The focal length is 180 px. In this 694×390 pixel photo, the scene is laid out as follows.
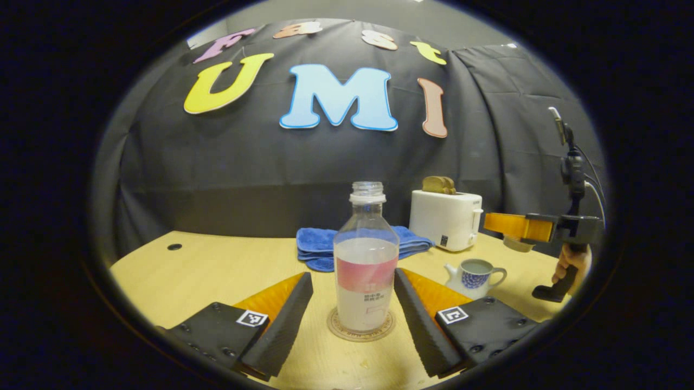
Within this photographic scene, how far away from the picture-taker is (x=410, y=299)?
0.089 metres

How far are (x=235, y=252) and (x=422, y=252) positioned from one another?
513 millimetres

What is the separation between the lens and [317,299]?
245 mm

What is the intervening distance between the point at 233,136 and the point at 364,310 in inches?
22.68

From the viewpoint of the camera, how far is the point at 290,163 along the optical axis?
46.7 centimetres

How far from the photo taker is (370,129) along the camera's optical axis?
499 millimetres

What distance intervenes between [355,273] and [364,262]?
15 mm

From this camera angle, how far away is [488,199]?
631mm

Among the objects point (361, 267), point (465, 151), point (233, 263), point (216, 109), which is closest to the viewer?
point (361, 267)

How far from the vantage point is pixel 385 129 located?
50.8cm

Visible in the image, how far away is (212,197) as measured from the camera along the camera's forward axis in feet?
1.408

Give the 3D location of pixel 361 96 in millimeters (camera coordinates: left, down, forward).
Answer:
(-49, -390, 479)

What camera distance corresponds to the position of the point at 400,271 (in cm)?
13.3

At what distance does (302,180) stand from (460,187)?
0.597m

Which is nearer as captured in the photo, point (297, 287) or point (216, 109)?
point (297, 287)

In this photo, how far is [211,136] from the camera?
0.398 meters

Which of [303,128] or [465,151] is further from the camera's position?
[465,151]

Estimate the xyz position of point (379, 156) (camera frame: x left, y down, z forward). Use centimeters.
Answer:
(-10.0, -15.3, 51.6)

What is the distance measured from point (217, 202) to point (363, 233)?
1.686 ft

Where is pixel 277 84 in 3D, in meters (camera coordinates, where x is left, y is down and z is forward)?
(0.230, -0.436, 0.419)

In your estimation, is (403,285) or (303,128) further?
(303,128)

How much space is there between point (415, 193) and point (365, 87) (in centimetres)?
44.4

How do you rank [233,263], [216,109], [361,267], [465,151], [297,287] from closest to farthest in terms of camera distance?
[297,287] < [361,267] < [233,263] < [216,109] < [465,151]
